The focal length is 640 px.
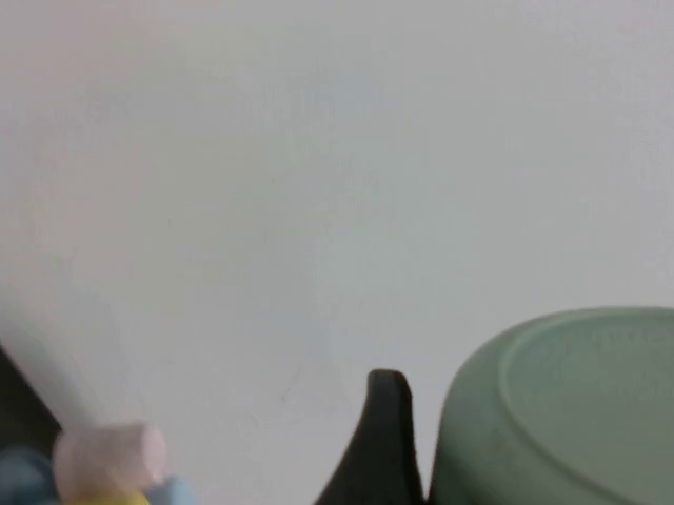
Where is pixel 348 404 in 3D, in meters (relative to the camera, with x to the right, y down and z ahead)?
(0.010, 0.180, 0.792)

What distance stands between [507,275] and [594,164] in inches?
5.79

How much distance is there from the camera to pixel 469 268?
0.707 m

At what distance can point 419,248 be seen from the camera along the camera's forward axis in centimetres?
69.2

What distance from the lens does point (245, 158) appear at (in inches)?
24.90

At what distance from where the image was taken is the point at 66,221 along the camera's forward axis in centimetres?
65.6

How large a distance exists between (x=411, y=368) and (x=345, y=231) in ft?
0.659

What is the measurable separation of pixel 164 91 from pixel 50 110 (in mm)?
107

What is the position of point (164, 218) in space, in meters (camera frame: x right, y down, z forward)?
(-0.179, -0.042, 0.659)

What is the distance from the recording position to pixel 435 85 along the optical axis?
2.006 feet

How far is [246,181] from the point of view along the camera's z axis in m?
0.644

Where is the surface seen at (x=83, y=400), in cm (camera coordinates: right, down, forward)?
(-30.5, 16.9, 77.0)

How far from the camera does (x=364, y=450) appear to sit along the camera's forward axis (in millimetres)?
86

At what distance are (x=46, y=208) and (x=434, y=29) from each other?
1.364ft

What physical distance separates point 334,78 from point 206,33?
121 millimetres

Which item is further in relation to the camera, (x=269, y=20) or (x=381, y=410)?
(x=269, y=20)

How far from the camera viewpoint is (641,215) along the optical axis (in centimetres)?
68.8

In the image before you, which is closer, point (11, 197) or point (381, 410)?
point (381, 410)

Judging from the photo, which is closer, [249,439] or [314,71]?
[314,71]

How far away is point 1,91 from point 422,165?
398 millimetres

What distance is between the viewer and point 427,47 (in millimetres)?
596

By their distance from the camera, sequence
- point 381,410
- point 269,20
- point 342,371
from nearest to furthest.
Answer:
point 381,410 → point 269,20 → point 342,371

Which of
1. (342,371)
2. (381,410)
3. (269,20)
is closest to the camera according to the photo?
(381,410)
